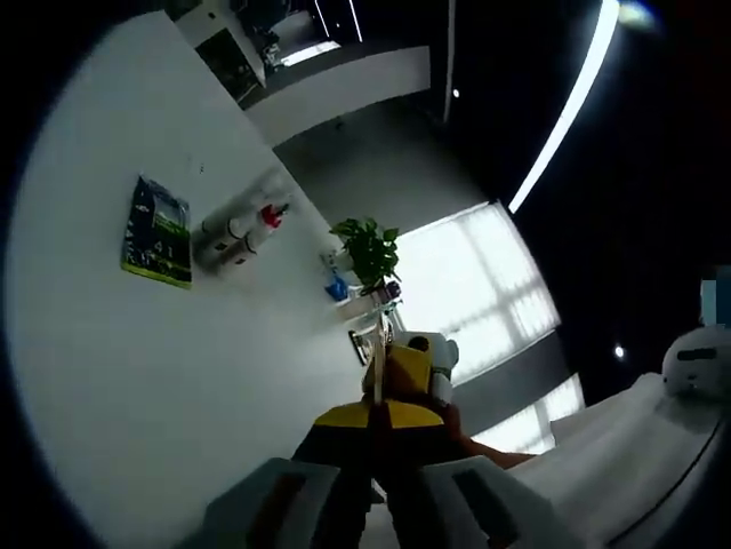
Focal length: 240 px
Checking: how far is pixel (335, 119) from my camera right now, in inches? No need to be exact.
The camera is 116 in from pixel (335, 119).
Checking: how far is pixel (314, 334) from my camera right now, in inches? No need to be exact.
The camera is 25 in from pixel (314, 334).
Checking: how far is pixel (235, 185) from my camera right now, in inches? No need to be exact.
The camera is 19 in from pixel (235, 185).
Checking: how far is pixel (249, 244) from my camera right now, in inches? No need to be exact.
The camera is 12 in from pixel (249, 244).
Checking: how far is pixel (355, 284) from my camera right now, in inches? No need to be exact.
The camera is 39 in from pixel (355, 284).
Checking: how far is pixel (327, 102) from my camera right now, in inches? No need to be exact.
The camera is 80 in from pixel (327, 102).
